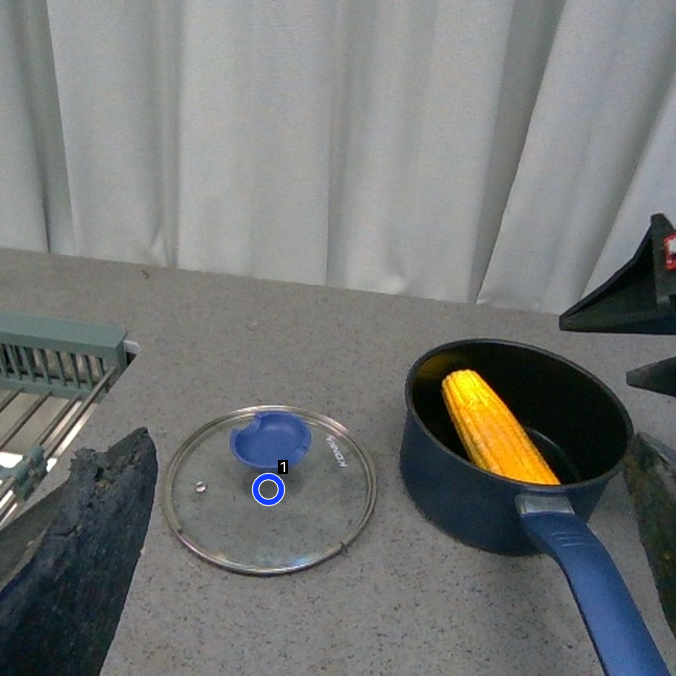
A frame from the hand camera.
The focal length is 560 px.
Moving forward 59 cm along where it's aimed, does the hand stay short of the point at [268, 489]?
No.
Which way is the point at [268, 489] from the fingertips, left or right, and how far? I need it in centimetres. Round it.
Around 6 cm to the left.
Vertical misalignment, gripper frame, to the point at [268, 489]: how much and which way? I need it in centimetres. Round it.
The point at [268, 489] is 26 cm down.
